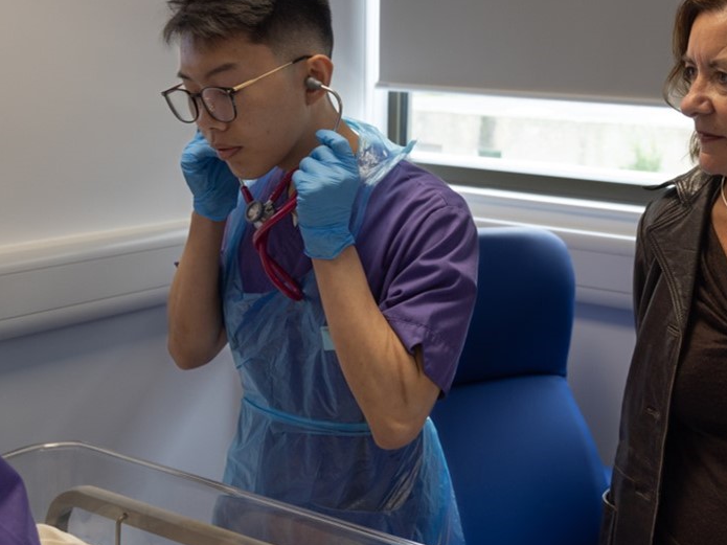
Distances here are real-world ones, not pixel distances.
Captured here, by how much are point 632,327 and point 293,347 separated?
49.5 inches

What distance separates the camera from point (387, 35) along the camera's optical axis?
2842 mm

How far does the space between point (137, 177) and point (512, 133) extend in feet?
3.32

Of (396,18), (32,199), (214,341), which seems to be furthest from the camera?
(396,18)

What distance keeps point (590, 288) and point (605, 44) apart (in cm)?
56

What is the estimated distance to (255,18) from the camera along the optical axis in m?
1.37

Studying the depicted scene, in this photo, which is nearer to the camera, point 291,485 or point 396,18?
point 291,485

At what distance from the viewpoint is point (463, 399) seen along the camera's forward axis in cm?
221

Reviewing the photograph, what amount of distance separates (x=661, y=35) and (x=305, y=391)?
54.5 inches

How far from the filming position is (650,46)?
2.44 meters

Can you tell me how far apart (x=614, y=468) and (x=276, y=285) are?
565mm

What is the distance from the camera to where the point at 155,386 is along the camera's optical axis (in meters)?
2.56

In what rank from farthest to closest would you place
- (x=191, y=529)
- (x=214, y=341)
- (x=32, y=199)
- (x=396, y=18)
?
(x=396, y=18) > (x=32, y=199) > (x=214, y=341) > (x=191, y=529)

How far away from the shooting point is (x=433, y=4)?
108 inches

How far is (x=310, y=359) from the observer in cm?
147

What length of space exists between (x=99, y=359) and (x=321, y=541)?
1246 millimetres

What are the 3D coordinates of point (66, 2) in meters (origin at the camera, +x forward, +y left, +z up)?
(2.21, 0.61, 0.55)

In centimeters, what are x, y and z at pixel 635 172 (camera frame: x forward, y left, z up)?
(272, -67, 25)

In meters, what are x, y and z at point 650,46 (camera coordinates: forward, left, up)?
(2.44, -0.63, 0.50)

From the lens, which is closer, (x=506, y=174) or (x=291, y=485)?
(x=291, y=485)

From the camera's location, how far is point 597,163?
277 centimetres

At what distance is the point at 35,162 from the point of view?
2.21 meters

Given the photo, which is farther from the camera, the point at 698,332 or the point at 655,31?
the point at 655,31
